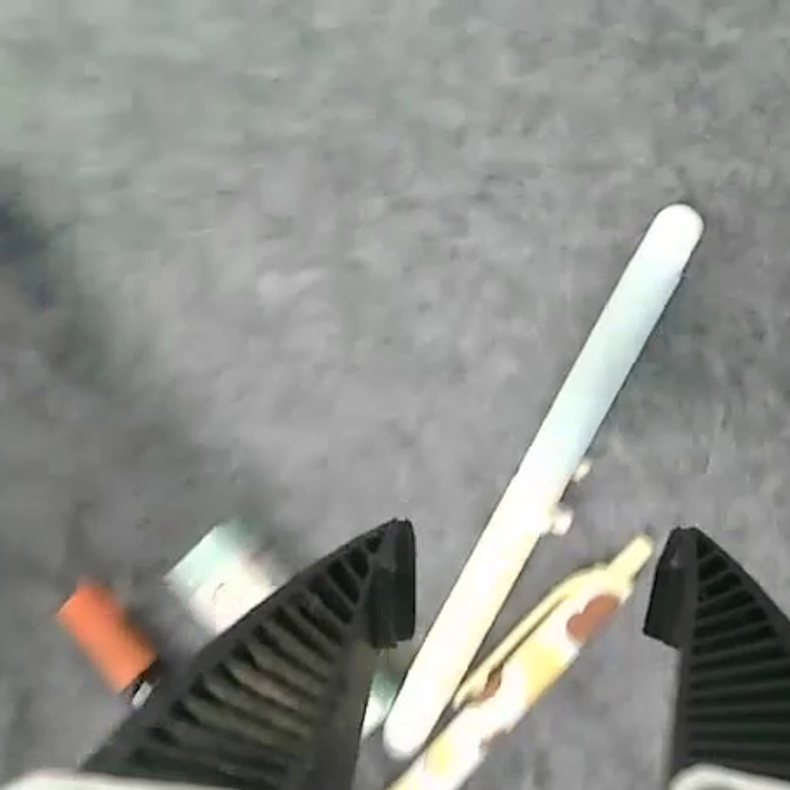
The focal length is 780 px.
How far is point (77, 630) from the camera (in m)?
0.196
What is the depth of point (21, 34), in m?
0.207
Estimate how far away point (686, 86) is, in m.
0.195
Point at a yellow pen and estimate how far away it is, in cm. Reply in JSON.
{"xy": [511, 682], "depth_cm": 18.4}
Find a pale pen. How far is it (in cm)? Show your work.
Location: (558, 445)
Endpoints: (400, 757), (695, 213)
Size in the image = sqrt((695 - 400)^2 + (757 - 213)^2) = 619 px
Actual size ≈ 15.0 cm
Depth = focal length * actual size / size in the image = 780 * 15.0 / 619 = 18.9 cm
